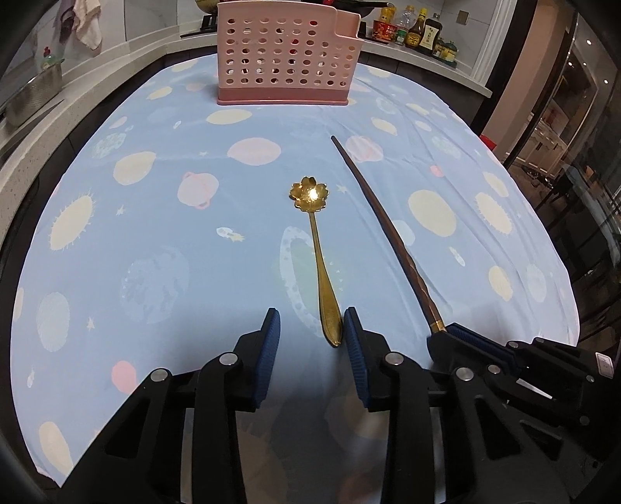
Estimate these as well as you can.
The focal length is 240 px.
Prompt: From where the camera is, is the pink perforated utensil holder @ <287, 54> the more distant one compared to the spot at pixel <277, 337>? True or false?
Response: true

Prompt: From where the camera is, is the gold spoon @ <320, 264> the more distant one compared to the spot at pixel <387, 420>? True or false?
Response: true

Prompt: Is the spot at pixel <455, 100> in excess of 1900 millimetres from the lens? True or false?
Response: false

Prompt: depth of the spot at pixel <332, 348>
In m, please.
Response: 0.121 metres

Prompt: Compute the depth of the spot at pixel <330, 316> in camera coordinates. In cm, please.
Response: 13.0 centimetres

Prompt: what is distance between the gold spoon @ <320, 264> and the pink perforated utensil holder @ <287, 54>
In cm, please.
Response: 25.3 centimetres

